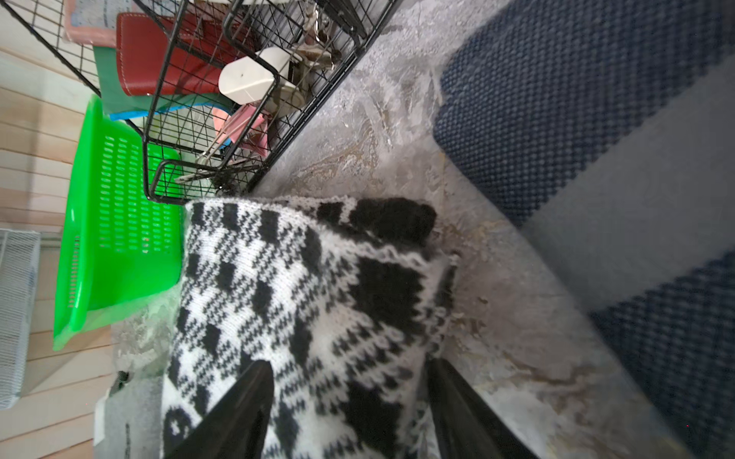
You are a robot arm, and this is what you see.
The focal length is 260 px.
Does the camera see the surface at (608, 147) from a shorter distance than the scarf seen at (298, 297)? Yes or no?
Yes.

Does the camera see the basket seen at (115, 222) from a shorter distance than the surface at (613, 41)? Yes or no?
No.

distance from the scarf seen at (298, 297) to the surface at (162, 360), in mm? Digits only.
394

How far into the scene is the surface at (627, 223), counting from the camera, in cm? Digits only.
7.0

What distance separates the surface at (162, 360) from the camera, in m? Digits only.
0.378

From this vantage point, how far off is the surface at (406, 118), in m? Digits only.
0.145

